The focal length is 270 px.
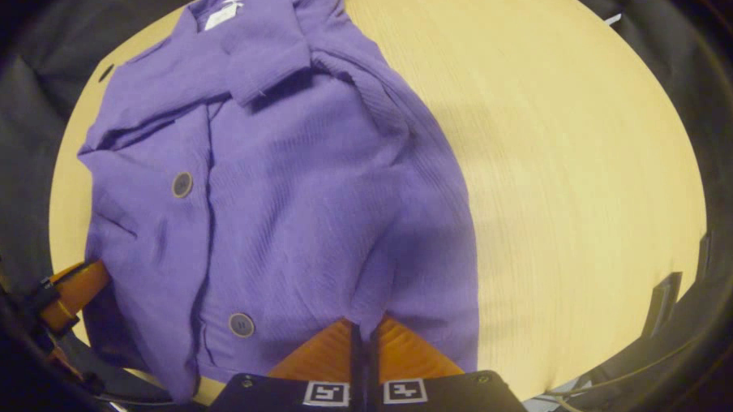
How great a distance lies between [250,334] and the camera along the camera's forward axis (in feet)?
0.457

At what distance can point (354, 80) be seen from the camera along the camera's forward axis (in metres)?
0.161

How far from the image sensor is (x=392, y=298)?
0.140 m

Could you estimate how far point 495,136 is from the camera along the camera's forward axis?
16.5 centimetres

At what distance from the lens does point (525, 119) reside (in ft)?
0.545

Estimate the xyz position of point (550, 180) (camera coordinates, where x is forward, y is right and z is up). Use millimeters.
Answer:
(154, 135, 20)

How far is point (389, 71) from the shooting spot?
0.164m

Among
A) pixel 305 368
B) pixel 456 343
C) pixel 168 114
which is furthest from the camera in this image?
pixel 168 114

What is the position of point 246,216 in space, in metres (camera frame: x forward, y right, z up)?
(0.155, -0.077, -0.008)

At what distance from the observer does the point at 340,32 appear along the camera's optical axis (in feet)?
0.590

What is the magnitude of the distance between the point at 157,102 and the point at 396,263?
256 mm

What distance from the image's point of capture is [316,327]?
138 mm

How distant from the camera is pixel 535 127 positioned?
164mm

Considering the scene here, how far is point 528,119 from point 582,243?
0.116m

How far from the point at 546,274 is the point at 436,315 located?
8.4cm

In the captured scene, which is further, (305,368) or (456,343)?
(456,343)

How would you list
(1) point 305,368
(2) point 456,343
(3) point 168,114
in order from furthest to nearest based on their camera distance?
(3) point 168,114 > (2) point 456,343 > (1) point 305,368

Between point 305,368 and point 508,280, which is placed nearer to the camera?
point 305,368

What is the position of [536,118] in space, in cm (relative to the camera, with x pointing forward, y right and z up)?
(16.5, 13.7, 7.8)

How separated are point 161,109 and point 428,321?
281 millimetres

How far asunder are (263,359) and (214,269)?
0.254 ft

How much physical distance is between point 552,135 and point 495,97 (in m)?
0.058

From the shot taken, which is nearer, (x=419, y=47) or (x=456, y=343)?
(x=456, y=343)
